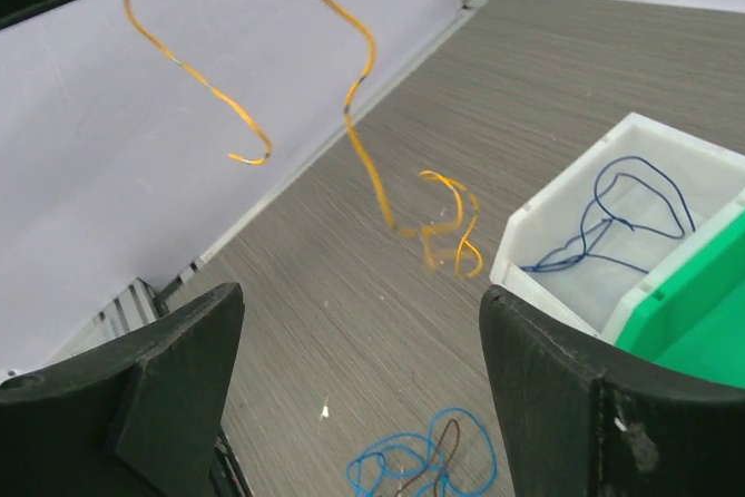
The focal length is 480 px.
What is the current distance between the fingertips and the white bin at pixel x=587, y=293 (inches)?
12.9

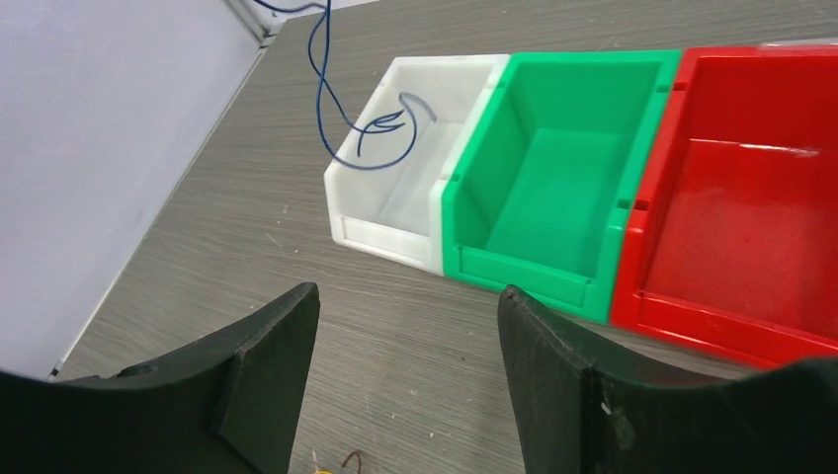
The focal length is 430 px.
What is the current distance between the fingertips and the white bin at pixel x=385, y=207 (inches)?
11.2

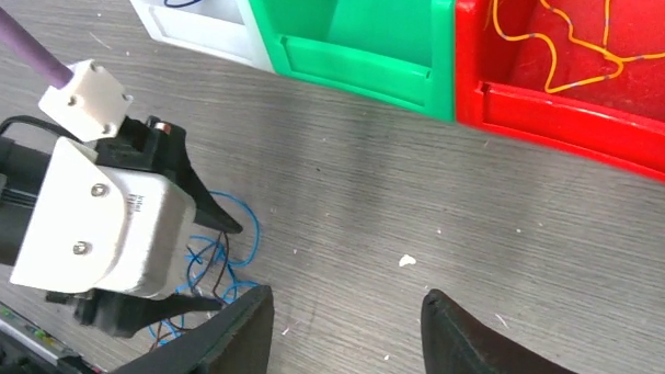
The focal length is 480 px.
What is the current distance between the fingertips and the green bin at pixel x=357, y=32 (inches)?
8.2

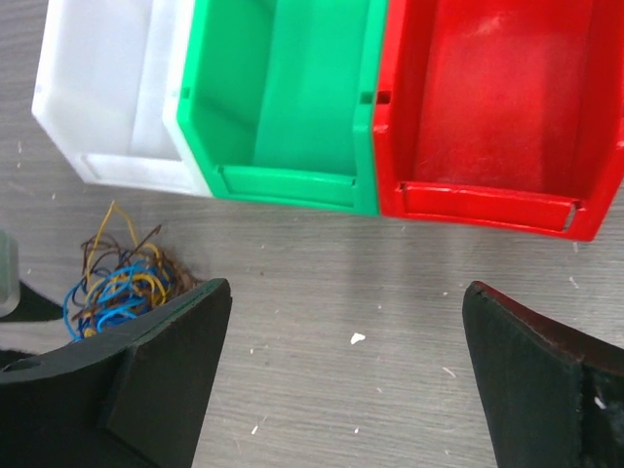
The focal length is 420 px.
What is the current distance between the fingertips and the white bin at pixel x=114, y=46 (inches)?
12.1

